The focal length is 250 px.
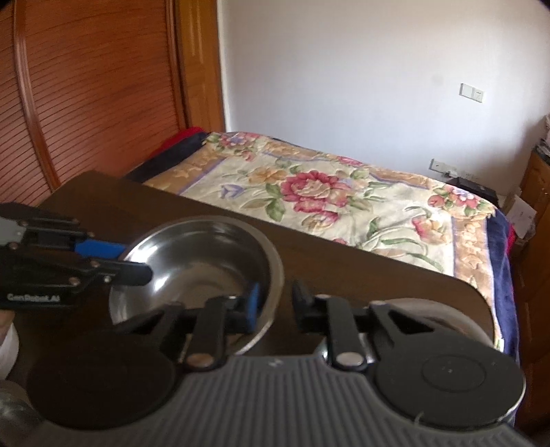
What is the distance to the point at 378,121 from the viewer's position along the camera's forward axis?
1488mm

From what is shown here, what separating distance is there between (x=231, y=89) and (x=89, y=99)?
1.43 meters

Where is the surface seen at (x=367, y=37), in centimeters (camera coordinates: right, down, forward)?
(55.9, -118.0, 116.6)

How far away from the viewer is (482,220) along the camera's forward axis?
2.377 feet

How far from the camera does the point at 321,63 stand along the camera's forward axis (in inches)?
55.80

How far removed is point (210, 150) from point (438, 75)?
4.565ft

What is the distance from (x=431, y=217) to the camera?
780mm

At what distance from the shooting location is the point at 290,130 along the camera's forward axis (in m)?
1.85

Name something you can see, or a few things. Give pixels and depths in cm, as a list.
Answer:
- bowl [206,254]: 17.6 cm

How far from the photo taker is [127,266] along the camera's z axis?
0.14 meters

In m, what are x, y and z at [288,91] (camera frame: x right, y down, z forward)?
(0.087, -0.995, 1.660)

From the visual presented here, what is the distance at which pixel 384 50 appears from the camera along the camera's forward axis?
1169 millimetres

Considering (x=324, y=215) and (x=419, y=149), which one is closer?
(x=324, y=215)

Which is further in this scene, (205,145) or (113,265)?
(205,145)

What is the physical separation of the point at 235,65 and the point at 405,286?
6.726ft

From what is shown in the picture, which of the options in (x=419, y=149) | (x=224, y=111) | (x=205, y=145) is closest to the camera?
(x=205, y=145)

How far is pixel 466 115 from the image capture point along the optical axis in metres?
1.13

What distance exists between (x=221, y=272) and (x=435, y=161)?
5.714 ft
